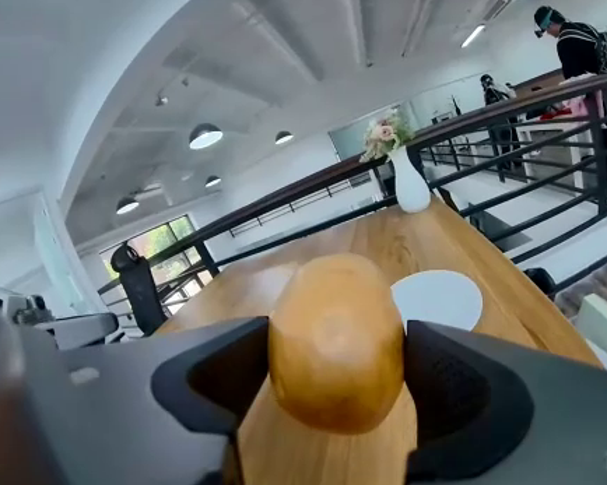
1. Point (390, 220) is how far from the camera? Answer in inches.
It's about 25.2 inches away.
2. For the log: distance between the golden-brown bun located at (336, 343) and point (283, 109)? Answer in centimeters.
Around 695.8 centimeters, point to point.
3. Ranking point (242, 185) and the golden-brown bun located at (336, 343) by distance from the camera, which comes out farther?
Point (242, 185), by depth.
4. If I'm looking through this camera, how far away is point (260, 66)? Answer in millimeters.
Its depth is about 3700 millimeters.
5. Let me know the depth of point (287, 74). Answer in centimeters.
It's about 438.0 centimeters away.
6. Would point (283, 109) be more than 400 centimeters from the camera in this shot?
yes
